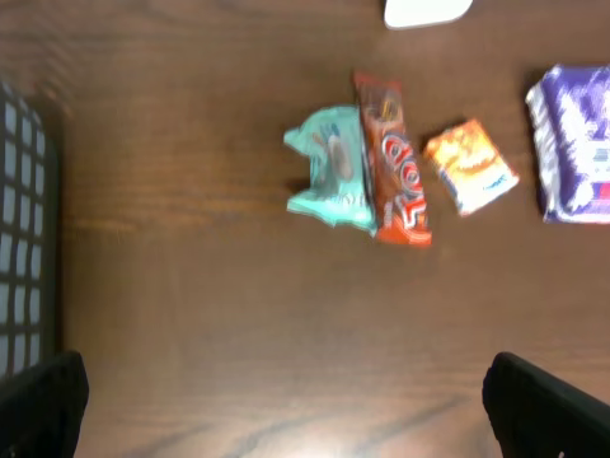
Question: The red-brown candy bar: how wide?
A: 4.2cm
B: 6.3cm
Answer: A: 4.2cm

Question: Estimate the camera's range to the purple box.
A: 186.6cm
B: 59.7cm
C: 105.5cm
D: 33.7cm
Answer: D: 33.7cm

